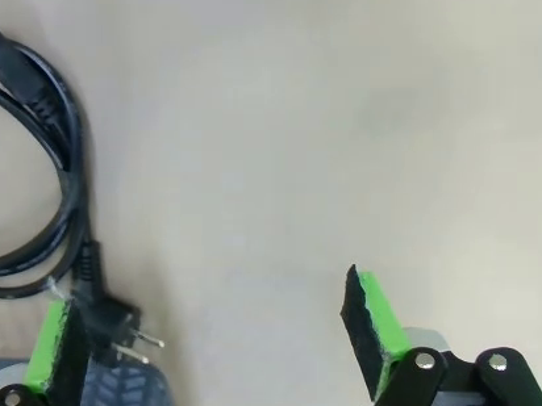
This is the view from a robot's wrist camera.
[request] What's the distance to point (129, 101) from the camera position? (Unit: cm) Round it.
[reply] Approx. 22 centimetres.
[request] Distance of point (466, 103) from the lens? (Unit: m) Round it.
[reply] Approx. 0.23 metres.
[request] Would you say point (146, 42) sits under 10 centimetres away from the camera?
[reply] No.
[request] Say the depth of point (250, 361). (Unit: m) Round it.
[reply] Approx. 0.28 metres.
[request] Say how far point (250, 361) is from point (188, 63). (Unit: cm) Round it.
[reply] Approx. 17 centimetres.
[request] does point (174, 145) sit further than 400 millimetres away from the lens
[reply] No.
